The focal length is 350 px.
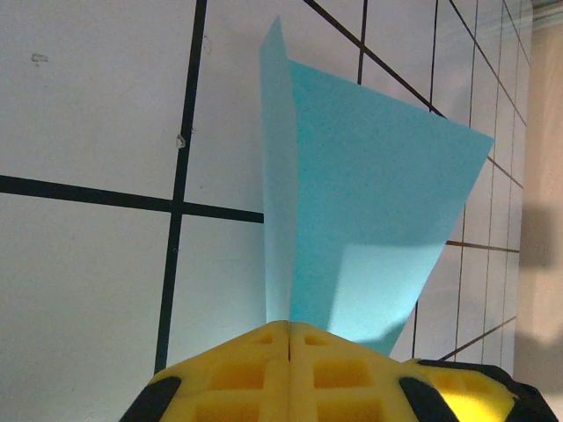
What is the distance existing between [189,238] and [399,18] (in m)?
0.20

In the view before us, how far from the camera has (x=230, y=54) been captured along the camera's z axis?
0.12 meters

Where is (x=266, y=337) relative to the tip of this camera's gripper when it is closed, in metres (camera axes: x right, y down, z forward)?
(-0.004, -0.005, -0.012)

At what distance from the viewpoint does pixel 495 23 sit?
0.40 meters

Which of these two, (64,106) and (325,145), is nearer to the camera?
(64,106)

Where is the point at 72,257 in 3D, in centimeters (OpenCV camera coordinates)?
(-5.4, 1.2, 9.0)

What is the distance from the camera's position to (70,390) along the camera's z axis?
3.57 inches

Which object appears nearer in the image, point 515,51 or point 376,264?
point 376,264

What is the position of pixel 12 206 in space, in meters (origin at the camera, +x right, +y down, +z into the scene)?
(-0.063, -0.002, 0.081)

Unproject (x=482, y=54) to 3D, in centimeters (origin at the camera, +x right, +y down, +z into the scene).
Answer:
(21.2, -16.6, 36.1)

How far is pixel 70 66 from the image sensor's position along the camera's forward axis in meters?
0.09

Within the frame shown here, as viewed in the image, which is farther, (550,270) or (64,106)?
(550,270)

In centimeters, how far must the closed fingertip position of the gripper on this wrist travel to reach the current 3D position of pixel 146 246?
4.9

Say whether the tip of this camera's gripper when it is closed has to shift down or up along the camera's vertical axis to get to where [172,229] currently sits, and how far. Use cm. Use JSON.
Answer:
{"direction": "up", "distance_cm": 2.9}

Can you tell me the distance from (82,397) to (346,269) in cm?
11.5

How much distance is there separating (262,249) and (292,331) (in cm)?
5.8

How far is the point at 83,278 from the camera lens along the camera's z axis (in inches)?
3.63

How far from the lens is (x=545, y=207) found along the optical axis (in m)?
0.57

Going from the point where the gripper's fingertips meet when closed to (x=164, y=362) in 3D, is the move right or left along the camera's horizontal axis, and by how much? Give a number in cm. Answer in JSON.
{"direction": "left", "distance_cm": 3.8}

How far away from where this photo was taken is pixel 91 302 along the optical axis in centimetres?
9.4

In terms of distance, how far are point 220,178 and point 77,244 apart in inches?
1.98

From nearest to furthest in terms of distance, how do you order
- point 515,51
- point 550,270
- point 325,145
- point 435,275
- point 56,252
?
1. point 56,252
2. point 325,145
3. point 435,275
4. point 515,51
5. point 550,270

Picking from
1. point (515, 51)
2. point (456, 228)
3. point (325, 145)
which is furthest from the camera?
point (515, 51)

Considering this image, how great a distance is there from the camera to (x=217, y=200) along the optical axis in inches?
4.85

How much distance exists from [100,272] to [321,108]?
4.37 inches

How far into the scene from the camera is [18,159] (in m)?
0.08

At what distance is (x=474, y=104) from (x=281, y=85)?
0.944 feet
